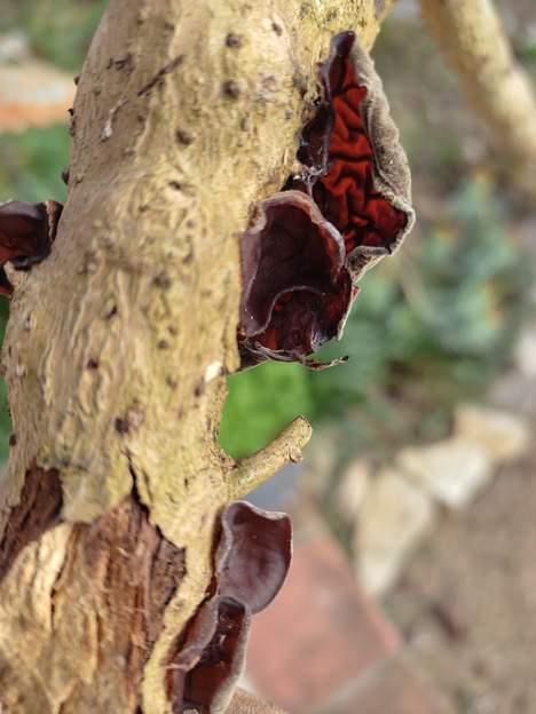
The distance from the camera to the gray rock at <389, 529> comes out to 124 cm.
